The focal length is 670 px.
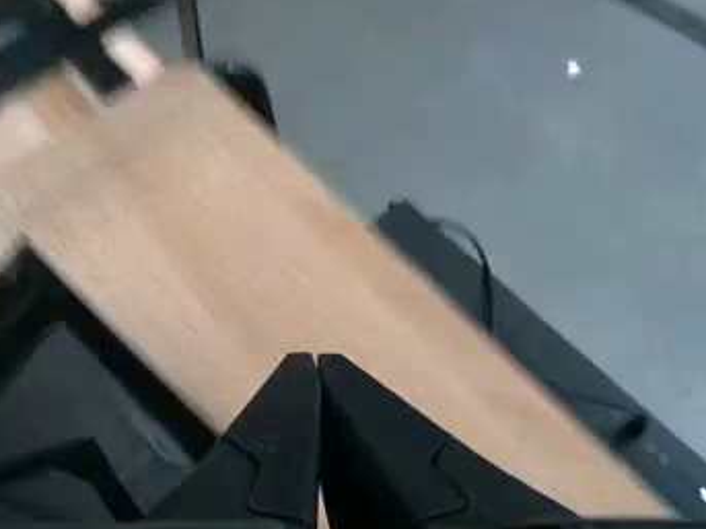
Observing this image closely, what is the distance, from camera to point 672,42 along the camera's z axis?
62.11 inches

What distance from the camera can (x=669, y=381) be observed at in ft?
3.922

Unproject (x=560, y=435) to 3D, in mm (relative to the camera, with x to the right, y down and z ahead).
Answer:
(42, 35, 144)

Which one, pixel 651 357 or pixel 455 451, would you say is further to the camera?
pixel 651 357

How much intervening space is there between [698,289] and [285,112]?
0.888 meters

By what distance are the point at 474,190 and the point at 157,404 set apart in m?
1.290

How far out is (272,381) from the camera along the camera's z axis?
92mm

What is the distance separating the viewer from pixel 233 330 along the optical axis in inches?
6.09

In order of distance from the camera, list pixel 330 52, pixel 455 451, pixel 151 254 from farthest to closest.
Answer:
pixel 330 52
pixel 151 254
pixel 455 451

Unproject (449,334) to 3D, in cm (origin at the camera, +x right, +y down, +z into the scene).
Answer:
(2.1, 1.6, 15.5)

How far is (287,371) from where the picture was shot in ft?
0.316

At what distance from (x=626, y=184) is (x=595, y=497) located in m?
1.361

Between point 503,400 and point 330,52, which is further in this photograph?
point 330,52

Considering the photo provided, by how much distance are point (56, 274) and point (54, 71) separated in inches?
11.78

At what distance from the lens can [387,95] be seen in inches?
59.95

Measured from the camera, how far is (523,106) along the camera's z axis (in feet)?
4.917

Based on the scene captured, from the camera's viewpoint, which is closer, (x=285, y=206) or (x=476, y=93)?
(x=285, y=206)

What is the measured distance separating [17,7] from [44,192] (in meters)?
0.303

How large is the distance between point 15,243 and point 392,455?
136 mm

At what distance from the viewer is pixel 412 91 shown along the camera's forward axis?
1.527 meters

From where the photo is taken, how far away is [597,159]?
1.423m

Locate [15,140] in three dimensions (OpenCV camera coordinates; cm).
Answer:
(-20.3, -7.5, 37.7)

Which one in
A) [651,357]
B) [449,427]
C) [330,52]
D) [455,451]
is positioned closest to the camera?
[455,451]
